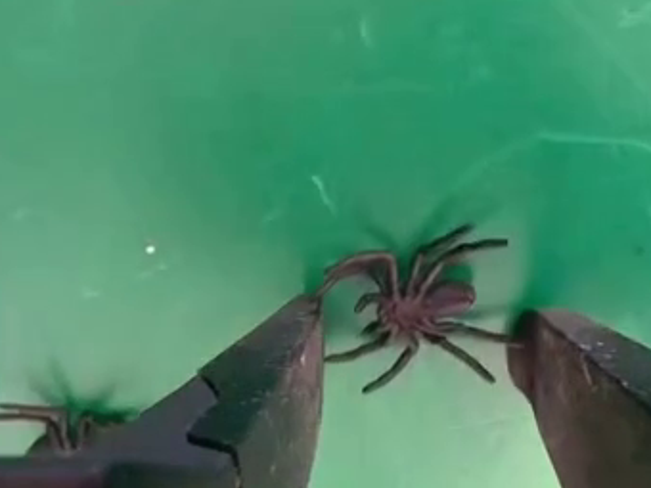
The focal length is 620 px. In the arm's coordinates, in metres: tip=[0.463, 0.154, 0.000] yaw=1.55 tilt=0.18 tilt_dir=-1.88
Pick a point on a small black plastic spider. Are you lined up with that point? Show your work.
Small black plastic spider: at (414, 309)
Spot straight below the gripper: (444, 333)
Offset right in the picture ≈ -0.005 m
Offset up in the picture ≈ 0.007 m
Picture right, in the arm's axes = (cos(yaw), sin(yaw)) = (cos(1.55), sin(1.55)) = (0.021, 1.000)
Picture up, in the arm's axes = (-sin(yaw), cos(yaw)) = (-1.000, 0.021)
Move = offset right · picture right + offset up · picture up = -0.005 · (0.021, 1.000) + 0.007 · (-1.000, 0.021) = (-0.007, -0.005) m
Goal = tip + move = (0.463, 0.154) + (-0.007, -0.005) = (0.456, 0.149) m
Length of the move = √((-0.007)² + (-0.005)²) = 0.009 m
Lined up (within 0.02 m)? 0.009 < 0.02, so yes
